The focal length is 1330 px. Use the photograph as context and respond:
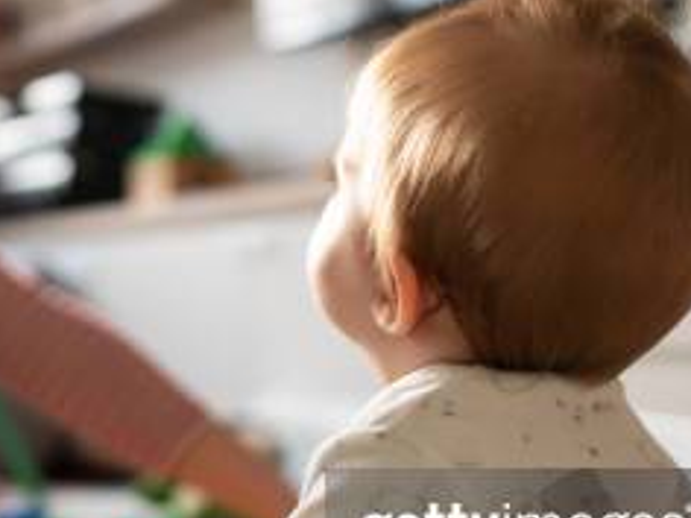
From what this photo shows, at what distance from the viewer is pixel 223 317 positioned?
188 centimetres

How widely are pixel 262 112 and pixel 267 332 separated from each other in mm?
564

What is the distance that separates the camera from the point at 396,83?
0.51 m

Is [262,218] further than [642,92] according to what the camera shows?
Yes

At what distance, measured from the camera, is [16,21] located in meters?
2.86

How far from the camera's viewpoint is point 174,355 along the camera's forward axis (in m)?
1.98

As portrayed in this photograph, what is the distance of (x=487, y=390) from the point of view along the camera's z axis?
46 centimetres

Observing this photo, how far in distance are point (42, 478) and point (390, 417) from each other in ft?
4.83

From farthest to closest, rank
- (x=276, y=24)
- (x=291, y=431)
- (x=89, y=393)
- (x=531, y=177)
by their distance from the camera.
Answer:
(x=276, y=24) > (x=291, y=431) > (x=89, y=393) > (x=531, y=177)

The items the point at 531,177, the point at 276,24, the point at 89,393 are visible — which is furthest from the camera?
the point at 276,24

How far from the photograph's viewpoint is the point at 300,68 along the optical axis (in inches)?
84.4

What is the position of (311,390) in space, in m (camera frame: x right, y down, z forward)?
(-0.04, 0.17, 1.69)

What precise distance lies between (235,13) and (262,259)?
2.21 feet

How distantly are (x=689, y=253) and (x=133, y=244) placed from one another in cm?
166

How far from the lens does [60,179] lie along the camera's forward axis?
230cm

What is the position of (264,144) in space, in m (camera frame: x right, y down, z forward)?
(-0.13, -0.19, 2.22)

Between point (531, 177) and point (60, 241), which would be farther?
point (60, 241)

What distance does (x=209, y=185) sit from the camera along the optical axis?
210 centimetres

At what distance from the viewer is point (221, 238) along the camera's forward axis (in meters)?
1.89

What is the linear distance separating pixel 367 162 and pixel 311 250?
58 mm

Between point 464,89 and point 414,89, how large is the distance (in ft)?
0.08

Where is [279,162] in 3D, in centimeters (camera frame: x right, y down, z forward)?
(-11, -16, 219)

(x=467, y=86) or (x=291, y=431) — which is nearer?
(x=467, y=86)
